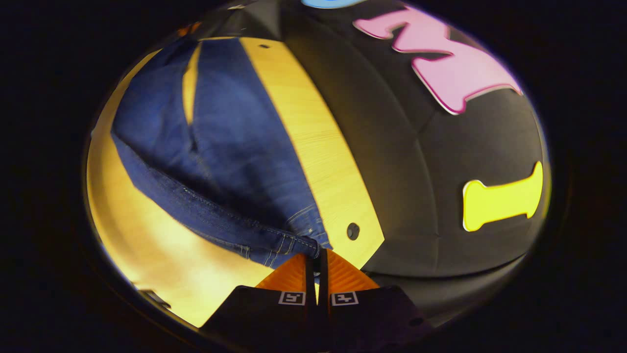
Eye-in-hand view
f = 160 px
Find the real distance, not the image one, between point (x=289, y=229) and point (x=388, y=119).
Roughly 13.9 in.

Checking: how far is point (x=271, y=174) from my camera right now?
Roughly 11.6 in.

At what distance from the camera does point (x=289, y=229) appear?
Roughly 11.3 in.

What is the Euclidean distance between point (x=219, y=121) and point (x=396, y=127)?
Roughly 15.0 in.

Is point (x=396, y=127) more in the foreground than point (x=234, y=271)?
No.

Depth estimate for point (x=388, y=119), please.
Roughly 12.5 in.

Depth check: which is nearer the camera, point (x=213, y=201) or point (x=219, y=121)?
Point (x=213, y=201).

